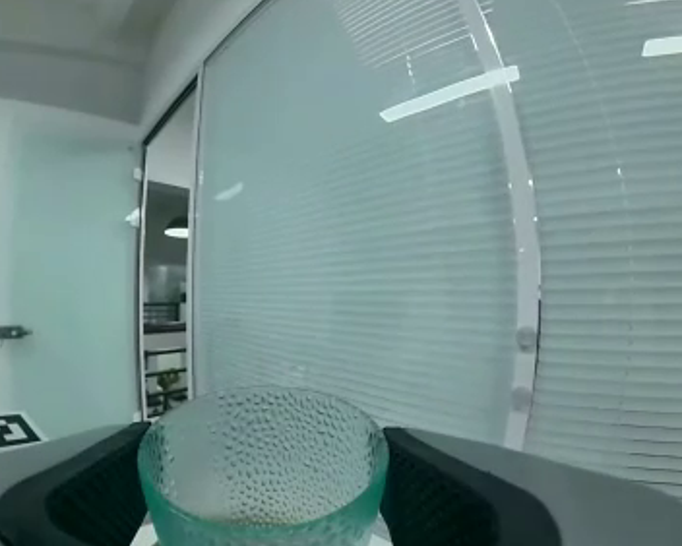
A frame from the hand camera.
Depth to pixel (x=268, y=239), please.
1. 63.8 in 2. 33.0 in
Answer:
2
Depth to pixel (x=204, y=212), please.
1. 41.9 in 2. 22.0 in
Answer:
1
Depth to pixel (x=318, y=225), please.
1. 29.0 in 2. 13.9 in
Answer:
1
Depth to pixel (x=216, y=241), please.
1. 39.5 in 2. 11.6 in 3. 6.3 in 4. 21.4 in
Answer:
1
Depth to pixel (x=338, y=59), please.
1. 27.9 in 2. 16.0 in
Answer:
1
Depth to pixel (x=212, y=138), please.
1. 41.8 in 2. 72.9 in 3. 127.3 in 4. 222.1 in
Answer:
1
